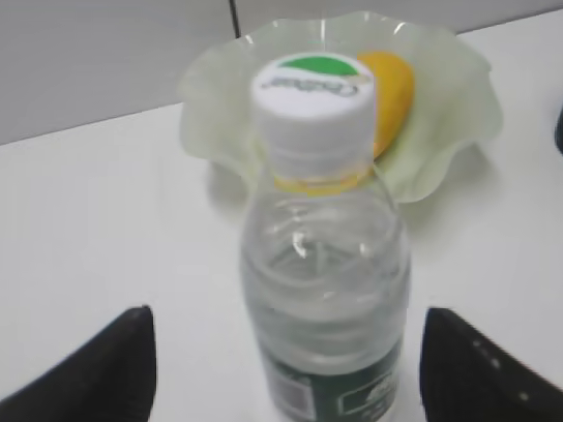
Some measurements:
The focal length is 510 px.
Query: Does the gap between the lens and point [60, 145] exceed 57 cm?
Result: No
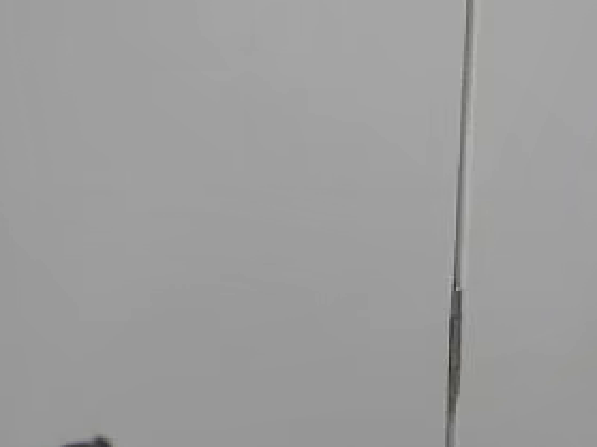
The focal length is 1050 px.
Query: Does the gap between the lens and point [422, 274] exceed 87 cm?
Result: No
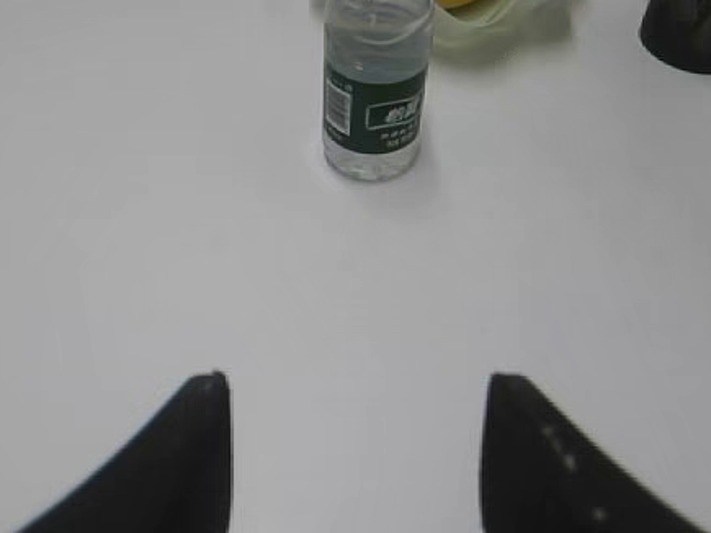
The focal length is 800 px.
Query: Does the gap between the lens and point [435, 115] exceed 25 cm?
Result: Yes
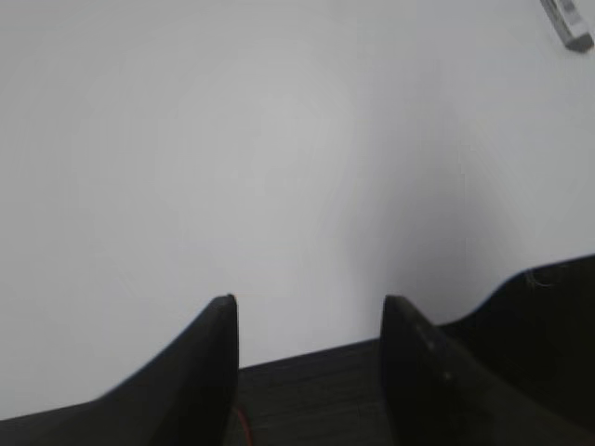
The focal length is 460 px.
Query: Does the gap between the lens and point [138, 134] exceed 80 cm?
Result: No
